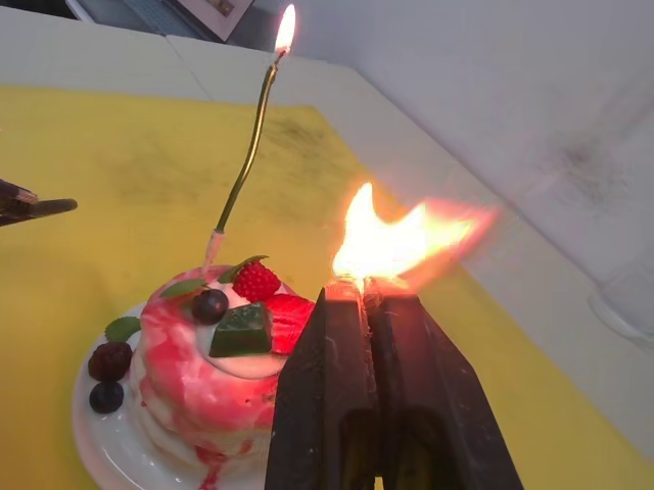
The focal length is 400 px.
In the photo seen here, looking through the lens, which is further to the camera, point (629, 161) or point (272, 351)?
point (629, 161)

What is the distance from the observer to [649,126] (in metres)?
0.494

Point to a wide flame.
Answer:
[394, 242]

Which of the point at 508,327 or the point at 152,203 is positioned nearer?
the point at 152,203

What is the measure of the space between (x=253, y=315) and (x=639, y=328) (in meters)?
0.502

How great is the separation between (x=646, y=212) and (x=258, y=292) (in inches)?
21.78

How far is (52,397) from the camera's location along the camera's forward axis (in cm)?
18.7

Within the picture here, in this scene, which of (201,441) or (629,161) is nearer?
(201,441)

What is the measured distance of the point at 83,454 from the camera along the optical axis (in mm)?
170

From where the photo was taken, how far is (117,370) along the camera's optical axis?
0.616 ft

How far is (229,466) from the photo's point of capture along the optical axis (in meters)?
0.169

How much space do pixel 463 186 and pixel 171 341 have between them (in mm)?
540

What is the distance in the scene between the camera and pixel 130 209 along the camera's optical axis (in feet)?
0.964

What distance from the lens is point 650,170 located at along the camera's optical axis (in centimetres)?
49.6

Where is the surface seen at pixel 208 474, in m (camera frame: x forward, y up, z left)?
(0.169, -0.099, 0.049)

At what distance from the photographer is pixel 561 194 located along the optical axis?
0.574m

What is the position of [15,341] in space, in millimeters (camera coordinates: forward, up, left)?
(197, -50, 154)
